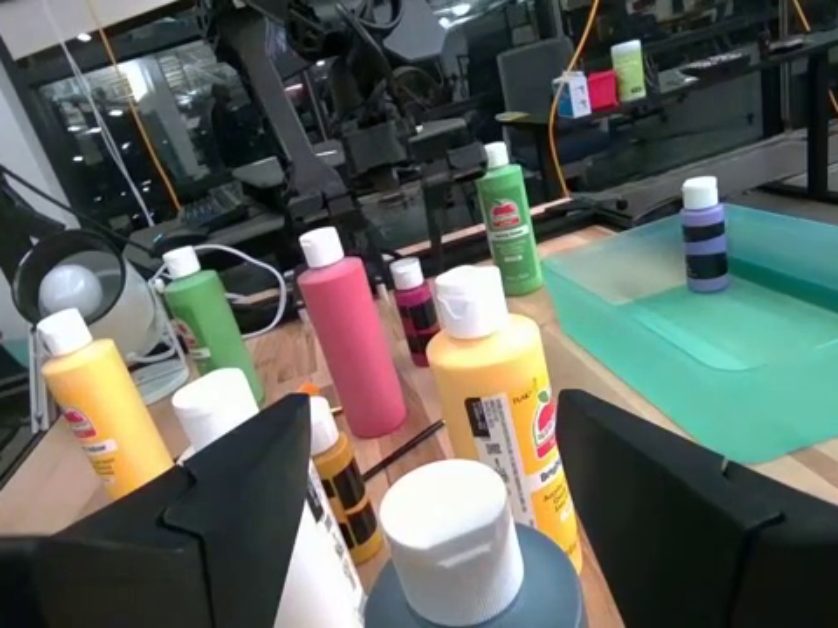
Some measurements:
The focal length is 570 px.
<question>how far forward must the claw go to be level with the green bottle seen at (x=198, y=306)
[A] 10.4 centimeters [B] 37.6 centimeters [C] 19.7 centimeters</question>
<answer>[B] 37.6 centimeters</answer>
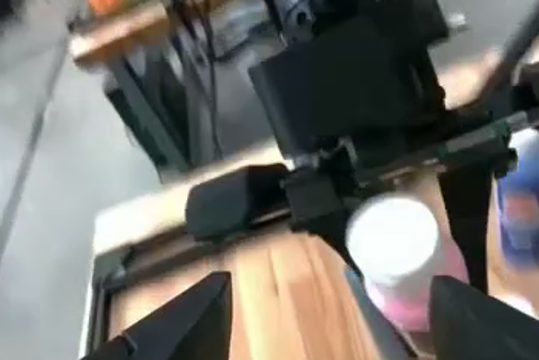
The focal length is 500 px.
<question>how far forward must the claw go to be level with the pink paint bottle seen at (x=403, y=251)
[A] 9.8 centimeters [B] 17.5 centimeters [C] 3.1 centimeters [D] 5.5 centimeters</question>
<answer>[D] 5.5 centimeters</answer>
